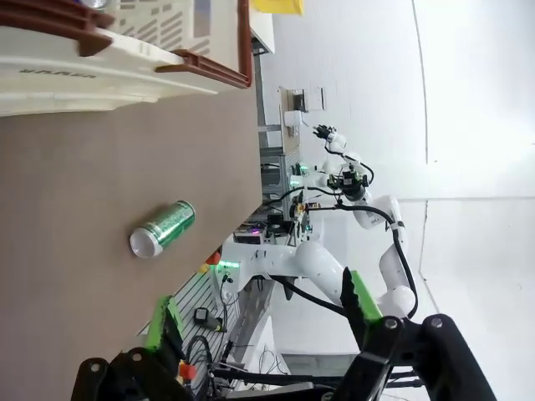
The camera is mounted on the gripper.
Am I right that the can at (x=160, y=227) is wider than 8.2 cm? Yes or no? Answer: No
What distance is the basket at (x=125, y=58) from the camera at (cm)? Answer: 13.9 cm
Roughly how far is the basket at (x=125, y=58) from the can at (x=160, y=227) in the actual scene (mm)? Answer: 320 mm
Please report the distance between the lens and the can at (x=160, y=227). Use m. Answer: 0.428 m
